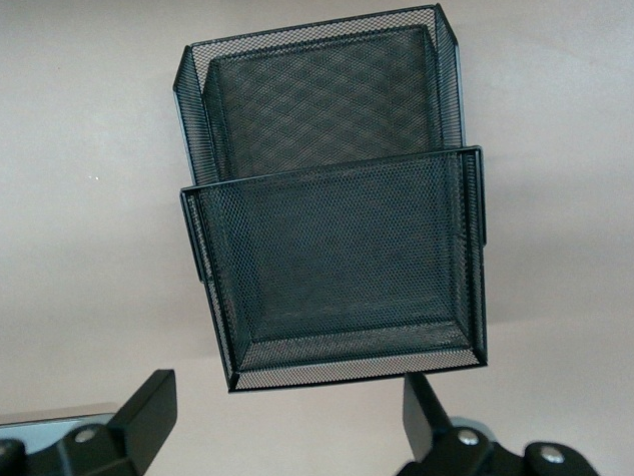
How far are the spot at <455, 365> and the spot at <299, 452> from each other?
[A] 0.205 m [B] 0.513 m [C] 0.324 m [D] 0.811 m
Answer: C
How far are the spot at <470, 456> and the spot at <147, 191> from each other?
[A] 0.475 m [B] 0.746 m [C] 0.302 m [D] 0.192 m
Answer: A
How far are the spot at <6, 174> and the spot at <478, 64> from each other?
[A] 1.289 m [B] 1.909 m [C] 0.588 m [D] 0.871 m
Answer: C
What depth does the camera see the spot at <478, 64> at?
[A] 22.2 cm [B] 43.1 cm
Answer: B
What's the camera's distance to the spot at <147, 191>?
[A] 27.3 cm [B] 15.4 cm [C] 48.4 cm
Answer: C
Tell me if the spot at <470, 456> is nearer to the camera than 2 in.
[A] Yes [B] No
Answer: B
